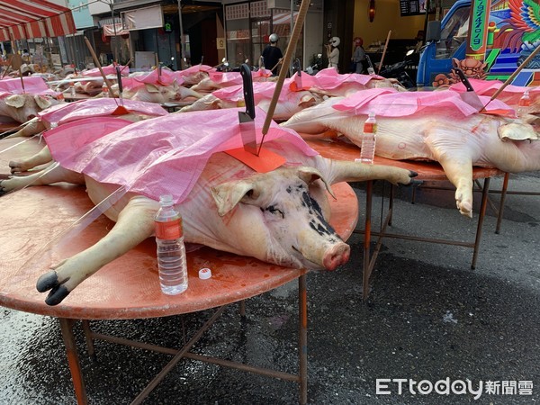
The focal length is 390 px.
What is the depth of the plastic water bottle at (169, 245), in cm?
131.5
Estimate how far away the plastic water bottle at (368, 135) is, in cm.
267.6
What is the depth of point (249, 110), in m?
1.55
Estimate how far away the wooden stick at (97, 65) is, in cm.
267.2
